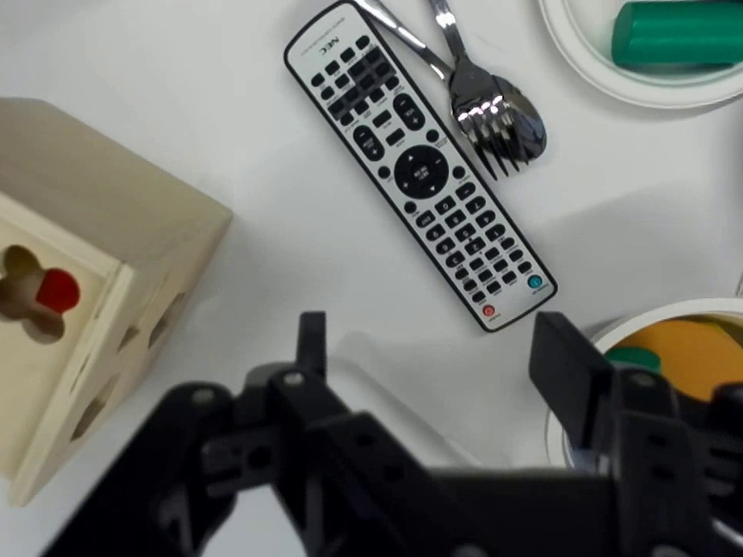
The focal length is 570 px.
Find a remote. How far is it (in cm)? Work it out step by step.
Position in the image: (422, 169)
Edges: (382, 194), (454, 141)
Size in the image = √((454 - 382)² + (194 - 141)²) = 89 px
Actual size ≈ 4.8 cm
Distance = focal length × actual size / size in the image = 570 × 4.8 / 89 = 30.7 cm
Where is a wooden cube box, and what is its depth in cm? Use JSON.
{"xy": [18, 271], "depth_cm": 24.8}
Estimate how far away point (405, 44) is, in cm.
31.3
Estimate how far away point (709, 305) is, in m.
0.285
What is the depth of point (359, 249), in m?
0.350
